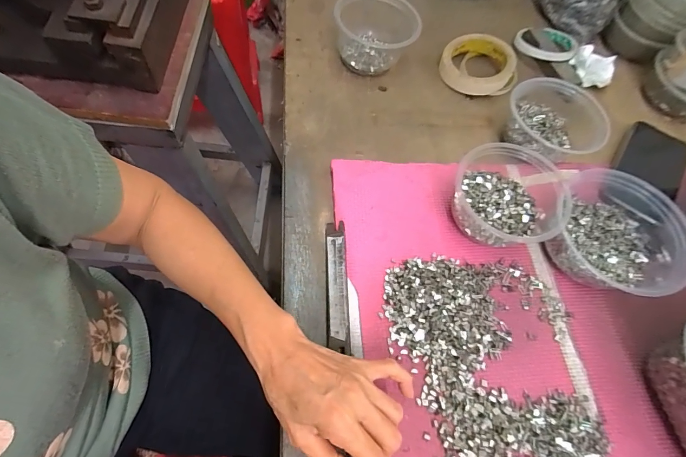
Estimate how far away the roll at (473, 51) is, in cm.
51.1
